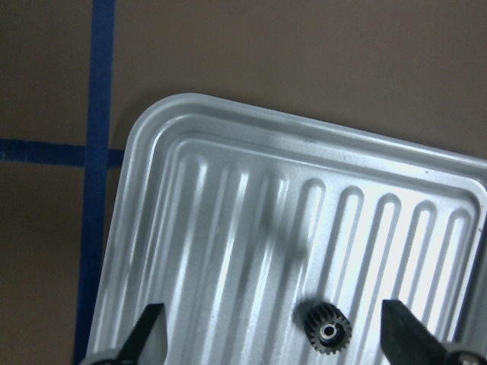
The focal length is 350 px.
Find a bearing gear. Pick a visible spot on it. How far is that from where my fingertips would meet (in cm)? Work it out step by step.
Where the fingertips would meet: pixel (271, 309), depth ≈ 16.0 cm
Bearing gear: pixel (327, 327), depth ≈ 17.7 cm
Ahead = object depth - fingertip depth = 17.7 - 16.0 = 1.7 cm
Right of the fingertips ≈ 3.0 cm
Down from the fingertips ≈ 1.5 cm
Straight-line distance = √(ahead² + right² + down²) = √(1.7² + 3.0² + 1.5²) = 3.8 cm
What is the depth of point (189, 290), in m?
0.174
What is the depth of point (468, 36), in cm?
17.9
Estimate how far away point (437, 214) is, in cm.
18.5
